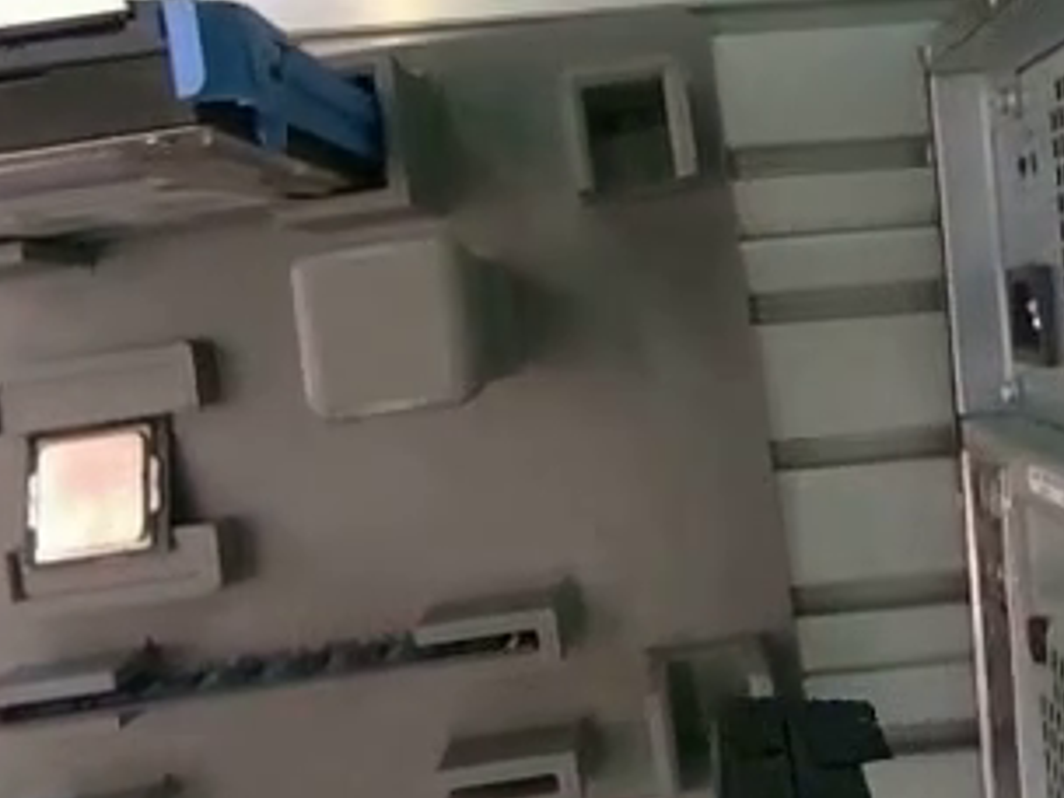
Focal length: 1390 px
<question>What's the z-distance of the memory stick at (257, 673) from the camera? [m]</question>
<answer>0.354 meters or so.</answer>
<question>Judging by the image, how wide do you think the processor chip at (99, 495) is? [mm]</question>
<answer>It measures about 37 millimeters.</answer>
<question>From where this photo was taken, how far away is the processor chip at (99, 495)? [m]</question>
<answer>Roughly 0.355 meters from the viewpoint.</answer>
